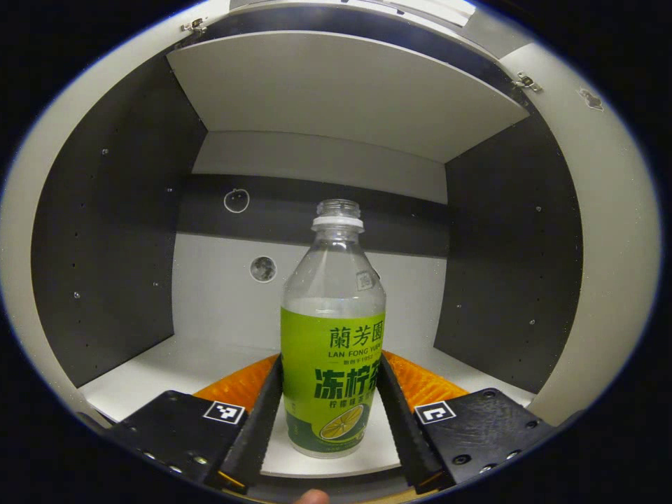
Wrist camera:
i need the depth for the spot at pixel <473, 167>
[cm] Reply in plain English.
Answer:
The spot at pixel <473, 167> has a depth from the camera of 30.8 centimeters.
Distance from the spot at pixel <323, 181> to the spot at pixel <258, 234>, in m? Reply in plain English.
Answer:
The spot at pixel <323, 181> lies at a distance from the spot at pixel <258, 234> of about 0.134 meters.
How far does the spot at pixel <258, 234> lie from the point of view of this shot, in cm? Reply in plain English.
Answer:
The z-distance from the camera to the spot at pixel <258, 234> is 31.0 centimeters.
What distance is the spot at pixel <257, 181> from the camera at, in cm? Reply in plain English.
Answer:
Measured from the camera, the spot at pixel <257, 181> is 30.9 centimeters away.
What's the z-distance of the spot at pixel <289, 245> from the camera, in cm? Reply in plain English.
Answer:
From the viewpoint of this photo, the spot at pixel <289, 245> is 31.8 centimeters away.
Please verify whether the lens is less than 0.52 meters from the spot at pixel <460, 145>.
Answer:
yes
